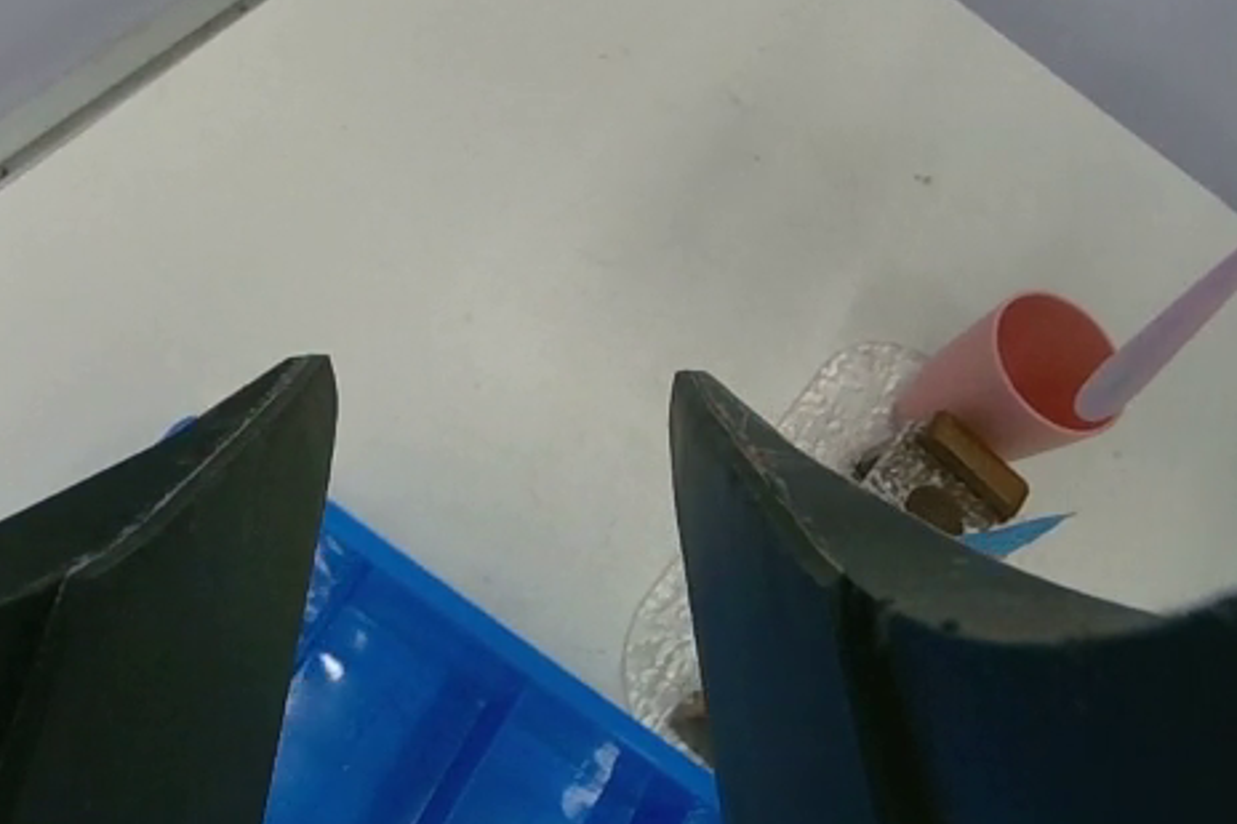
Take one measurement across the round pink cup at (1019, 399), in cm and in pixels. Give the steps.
Real size ≈ 6.8 cm
Edge pixels: (968, 331), (1055, 446)
Apparent size = √((1055 - 968)² + (446 - 331)²) = 144 px
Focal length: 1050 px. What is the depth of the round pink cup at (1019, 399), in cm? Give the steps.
Depth = focal length · real size / apparent size = 1050 · 6.8 / 144 = 49.6 cm
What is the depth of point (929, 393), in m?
0.565
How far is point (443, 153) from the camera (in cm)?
60.8
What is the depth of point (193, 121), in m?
0.571
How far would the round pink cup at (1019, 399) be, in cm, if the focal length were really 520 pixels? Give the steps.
Depth = focal length · real size / apparent size = 520 · 6.8 / 144 = 24.6 cm
